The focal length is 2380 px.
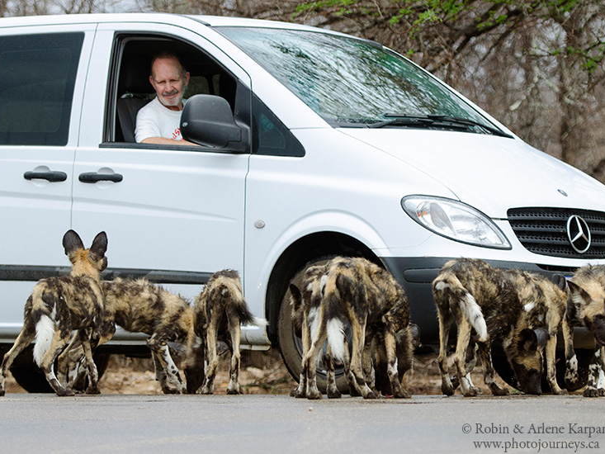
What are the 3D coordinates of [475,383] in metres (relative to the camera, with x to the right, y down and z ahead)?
(1.52, 1.38, 20.95)

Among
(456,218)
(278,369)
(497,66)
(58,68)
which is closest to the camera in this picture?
(456,218)

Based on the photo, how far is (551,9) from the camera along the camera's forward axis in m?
23.5

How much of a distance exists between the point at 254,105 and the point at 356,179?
1295mm

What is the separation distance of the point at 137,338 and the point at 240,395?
179 cm

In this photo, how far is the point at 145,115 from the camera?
16813mm

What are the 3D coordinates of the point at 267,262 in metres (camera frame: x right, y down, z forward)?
(-0.22, 0.22, 14.79)

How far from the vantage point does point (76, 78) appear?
54.2ft

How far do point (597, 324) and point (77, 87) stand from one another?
4.31 metres

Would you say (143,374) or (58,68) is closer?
(58,68)

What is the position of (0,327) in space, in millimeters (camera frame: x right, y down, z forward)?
(-2045, 679, 16110)

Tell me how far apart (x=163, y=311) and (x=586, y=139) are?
40.5ft

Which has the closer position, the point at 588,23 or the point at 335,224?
the point at 335,224

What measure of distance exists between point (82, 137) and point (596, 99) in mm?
11112

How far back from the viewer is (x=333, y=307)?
13.2 m

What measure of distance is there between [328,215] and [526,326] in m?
1.38

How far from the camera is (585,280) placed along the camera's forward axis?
46.0ft

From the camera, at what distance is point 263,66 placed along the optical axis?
50.7 feet

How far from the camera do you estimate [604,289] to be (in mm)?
13922

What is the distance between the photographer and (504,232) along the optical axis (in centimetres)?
1381

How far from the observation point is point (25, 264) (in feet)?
52.5

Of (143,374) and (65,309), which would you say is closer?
(65,309)

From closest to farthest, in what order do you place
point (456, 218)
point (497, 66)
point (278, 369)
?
point (456, 218) < point (278, 369) < point (497, 66)
